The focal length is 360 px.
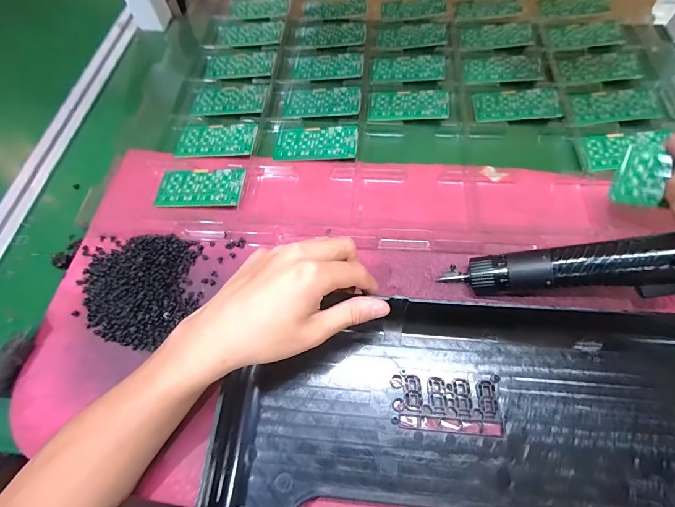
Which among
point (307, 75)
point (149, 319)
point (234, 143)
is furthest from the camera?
point (307, 75)

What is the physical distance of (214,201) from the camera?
0.381m

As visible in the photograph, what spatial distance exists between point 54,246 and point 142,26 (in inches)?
14.59

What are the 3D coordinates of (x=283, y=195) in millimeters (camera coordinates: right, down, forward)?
(-58, -62, 388)

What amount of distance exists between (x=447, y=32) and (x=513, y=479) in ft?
1.738

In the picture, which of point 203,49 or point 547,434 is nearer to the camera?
point 547,434

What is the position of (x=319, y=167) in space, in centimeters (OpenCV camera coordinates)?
(-2.0, -9.5, 40.1)

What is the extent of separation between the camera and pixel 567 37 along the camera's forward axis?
492mm

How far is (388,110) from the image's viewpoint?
44.2 cm

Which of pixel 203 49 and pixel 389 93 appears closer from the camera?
pixel 389 93

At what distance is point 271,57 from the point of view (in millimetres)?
491

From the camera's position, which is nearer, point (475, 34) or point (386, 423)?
point (386, 423)

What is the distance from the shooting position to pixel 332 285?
0.249m

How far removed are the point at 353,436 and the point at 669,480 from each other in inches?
8.72

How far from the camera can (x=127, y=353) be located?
1.051 feet

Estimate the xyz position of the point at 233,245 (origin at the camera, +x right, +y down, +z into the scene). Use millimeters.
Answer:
(-104, -8, 364)

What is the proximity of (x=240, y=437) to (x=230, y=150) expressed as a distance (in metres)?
0.295

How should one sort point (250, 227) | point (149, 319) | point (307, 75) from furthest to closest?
point (307, 75)
point (250, 227)
point (149, 319)

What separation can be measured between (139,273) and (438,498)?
31.1cm

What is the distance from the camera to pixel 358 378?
11.73 inches

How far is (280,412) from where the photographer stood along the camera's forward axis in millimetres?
287

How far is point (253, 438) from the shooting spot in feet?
0.912

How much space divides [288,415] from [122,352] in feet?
0.528
